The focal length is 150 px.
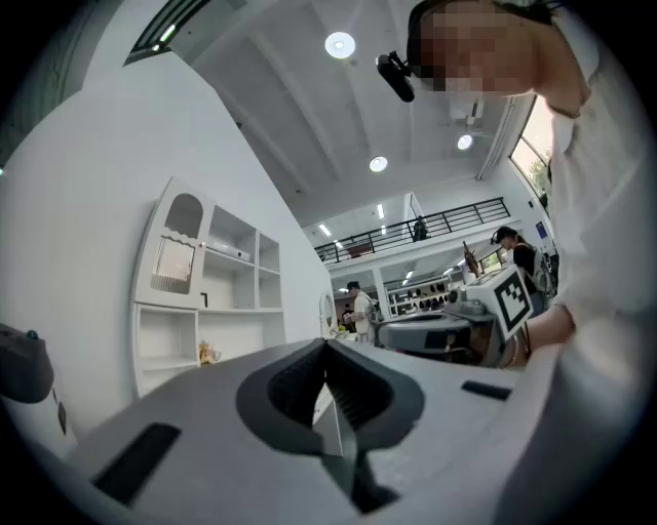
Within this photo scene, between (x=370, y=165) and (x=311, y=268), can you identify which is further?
(x=370, y=165)

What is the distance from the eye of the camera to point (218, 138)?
1.126 m

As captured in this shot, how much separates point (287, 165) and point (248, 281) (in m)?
5.221

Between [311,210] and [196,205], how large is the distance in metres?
5.794

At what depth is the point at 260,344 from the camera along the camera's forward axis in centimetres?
115.4

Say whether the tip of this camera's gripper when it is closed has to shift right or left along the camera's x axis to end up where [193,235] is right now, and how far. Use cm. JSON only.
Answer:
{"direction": "left", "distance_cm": 69.6}

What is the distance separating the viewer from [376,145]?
14.422 feet

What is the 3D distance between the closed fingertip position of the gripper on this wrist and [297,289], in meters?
1.906

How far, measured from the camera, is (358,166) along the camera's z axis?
16.900ft

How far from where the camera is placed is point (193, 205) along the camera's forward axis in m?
0.663

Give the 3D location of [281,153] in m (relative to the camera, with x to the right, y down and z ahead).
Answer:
(-1.491, -3.673, 4.391)

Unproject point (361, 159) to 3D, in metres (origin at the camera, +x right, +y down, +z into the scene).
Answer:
(1.258, -3.772, 4.897)

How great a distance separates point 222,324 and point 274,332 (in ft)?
1.401

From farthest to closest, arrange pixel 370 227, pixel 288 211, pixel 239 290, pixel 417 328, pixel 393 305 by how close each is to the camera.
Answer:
pixel 370 227, pixel 393 305, pixel 288 211, pixel 239 290, pixel 417 328

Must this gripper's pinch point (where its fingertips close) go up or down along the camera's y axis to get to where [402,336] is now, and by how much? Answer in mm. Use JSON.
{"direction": "down", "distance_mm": 28}

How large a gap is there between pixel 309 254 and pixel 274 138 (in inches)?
163.90

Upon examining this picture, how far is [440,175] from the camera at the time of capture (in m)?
4.856

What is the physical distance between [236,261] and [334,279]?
14.379 feet

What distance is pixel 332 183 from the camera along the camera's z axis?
5.842m

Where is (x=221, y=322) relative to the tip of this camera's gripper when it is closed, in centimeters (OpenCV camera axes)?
(-72.6, 34.7, 79.0)

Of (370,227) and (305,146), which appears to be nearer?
(305,146)

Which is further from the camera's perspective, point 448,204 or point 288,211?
point 448,204

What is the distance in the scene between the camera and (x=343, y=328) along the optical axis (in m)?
2.772

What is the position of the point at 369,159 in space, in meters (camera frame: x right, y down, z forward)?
(1.519, -3.779, 4.874)

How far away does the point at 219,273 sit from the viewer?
3.224 feet

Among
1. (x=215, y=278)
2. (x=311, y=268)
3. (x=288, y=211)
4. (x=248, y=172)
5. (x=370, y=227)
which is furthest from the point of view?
(x=370, y=227)

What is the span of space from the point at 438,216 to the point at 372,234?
251.2cm
